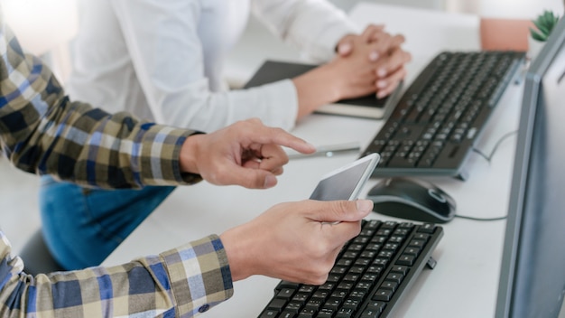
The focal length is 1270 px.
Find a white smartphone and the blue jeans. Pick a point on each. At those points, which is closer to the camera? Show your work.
White smartphone: at (346, 180), depth ≈ 161.2 cm
Blue jeans: at (91, 219), depth ≈ 210.9 cm
Compare the depths: 161.2 < 210.9
Closer: white smartphone
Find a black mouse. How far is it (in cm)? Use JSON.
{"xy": [412, 200], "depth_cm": 176.8}
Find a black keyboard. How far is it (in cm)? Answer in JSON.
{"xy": [442, 113], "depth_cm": 201.1}
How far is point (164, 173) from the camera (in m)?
1.851
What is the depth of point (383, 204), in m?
1.792
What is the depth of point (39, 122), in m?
1.906
